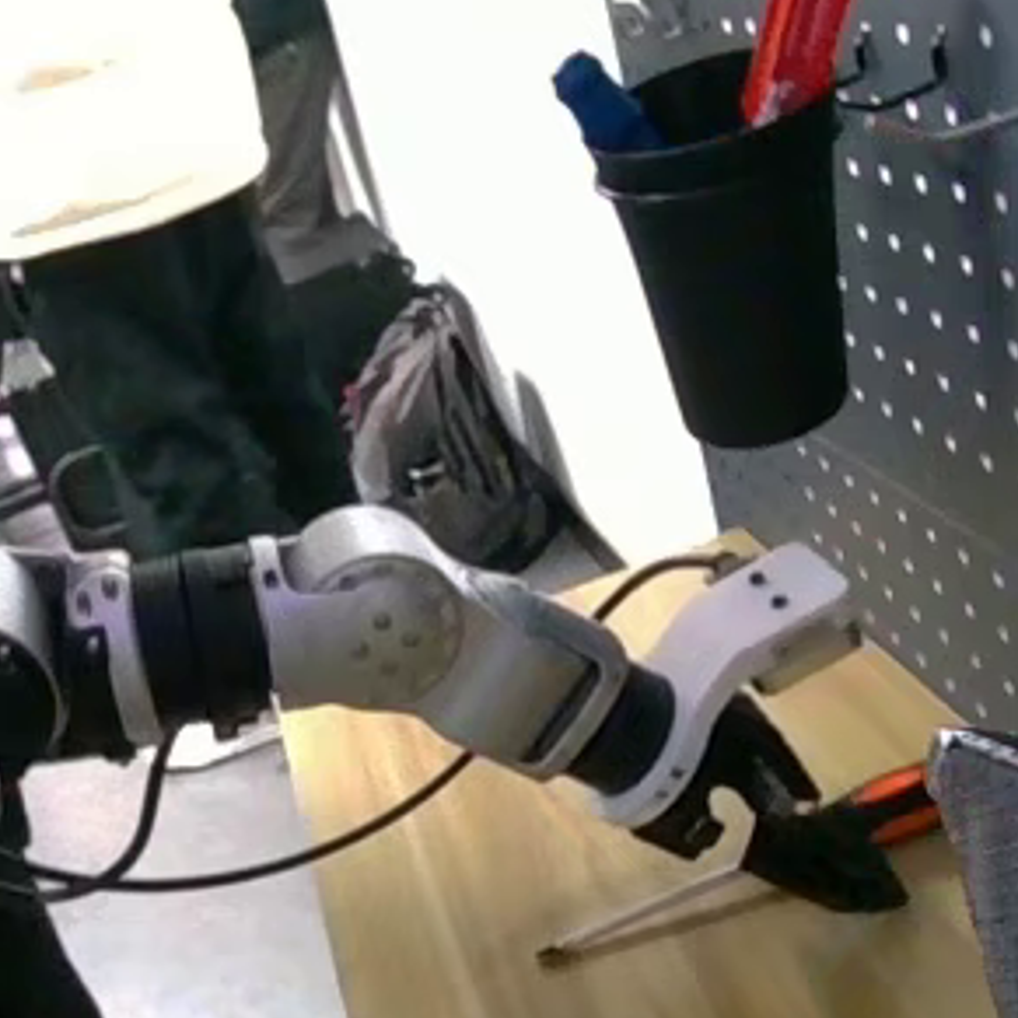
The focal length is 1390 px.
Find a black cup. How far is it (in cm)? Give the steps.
Position in the image: (729, 211)
Opposite edges: (712, 58), (728, 446)
Size in the image = √((728 - 712)² + (446 - 58)²) = 388 px
Physical size ≈ 12.8 cm
Distance from the camera = focal length × physical size / size in the image = 1390 × 12.8 / 388 = 45.9 cm
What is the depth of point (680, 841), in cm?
52.0
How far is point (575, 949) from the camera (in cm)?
53.6
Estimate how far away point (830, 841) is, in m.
0.511
